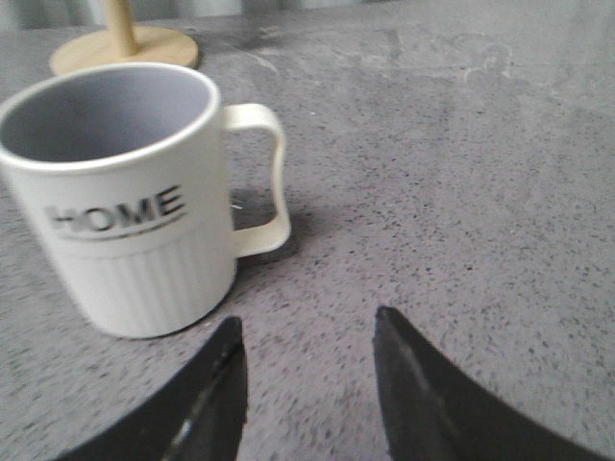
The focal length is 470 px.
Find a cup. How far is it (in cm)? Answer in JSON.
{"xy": [113, 168], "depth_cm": 15.1}
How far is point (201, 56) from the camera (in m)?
0.46
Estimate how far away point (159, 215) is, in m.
0.17
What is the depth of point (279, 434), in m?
0.18
